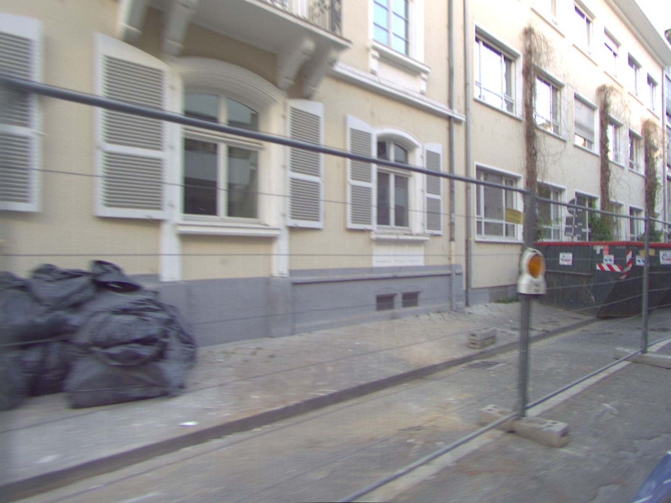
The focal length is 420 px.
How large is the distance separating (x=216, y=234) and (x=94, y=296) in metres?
1.94

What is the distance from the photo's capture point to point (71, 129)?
5312 millimetres

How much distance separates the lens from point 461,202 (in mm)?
10846

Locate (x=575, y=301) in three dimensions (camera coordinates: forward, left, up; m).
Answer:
(10.83, -6.35, -1.27)

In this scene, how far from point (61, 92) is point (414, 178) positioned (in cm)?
897

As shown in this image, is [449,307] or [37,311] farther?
[449,307]

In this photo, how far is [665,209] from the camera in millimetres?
25048

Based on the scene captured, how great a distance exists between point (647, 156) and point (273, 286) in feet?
81.3

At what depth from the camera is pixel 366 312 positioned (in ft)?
28.0

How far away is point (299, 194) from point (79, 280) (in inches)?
144

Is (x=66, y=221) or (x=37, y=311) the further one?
(x=66, y=221)

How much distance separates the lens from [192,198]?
1073 cm

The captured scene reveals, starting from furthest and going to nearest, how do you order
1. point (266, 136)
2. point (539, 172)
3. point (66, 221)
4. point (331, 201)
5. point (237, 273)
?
point (539, 172)
point (331, 201)
point (237, 273)
point (66, 221)
point (266, 136)

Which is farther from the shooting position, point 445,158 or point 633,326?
point 445,158

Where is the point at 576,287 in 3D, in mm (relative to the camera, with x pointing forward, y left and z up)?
(10721, -6311, -899)

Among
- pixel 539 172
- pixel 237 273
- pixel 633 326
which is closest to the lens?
pixel 237 273

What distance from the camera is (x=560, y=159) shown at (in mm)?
15268

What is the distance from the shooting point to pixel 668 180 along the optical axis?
1007 inches

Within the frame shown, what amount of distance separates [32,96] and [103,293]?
420cm

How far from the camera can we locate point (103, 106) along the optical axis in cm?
144

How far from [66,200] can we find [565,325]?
30.5 ft

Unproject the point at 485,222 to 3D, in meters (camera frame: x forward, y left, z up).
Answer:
(14.62, -5.32, 0.99)

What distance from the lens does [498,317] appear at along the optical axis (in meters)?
9.24
